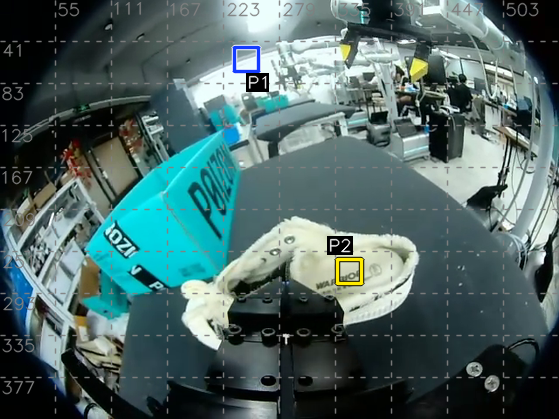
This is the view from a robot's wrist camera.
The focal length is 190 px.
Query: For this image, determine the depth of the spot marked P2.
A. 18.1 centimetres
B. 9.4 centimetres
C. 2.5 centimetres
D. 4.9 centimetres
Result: A. 18.1 centimetres
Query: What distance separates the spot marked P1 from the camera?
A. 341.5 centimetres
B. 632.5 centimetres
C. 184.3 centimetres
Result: A. 341.5 centimetres
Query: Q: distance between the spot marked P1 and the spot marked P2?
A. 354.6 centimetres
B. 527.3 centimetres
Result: B. 527.3 centimetres
